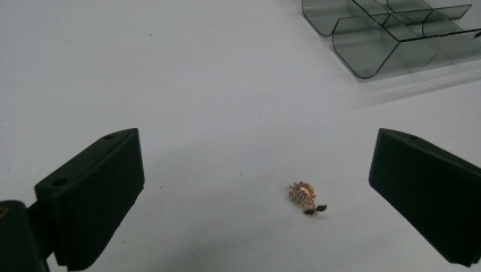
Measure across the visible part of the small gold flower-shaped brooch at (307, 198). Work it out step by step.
Actual size ≈ 2.0 cm
Edges: (293, 185), (320, 211)
Size in the image = √((320 - 293)² + (211 - 185)²) = 37 px
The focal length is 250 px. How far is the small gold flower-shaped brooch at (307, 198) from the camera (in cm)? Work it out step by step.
Distance = focal length × actual size / size in the image = 250 × 2.0 / 37 = 13.5 cm
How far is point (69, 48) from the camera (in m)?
0.192
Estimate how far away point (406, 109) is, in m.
0.200
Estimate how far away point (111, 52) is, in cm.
19.5
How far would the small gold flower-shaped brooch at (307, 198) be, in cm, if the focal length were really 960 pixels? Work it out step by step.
Distance = focal length × actual size / size in the image = 960 × 2.0 / 37 = 51.9 cm
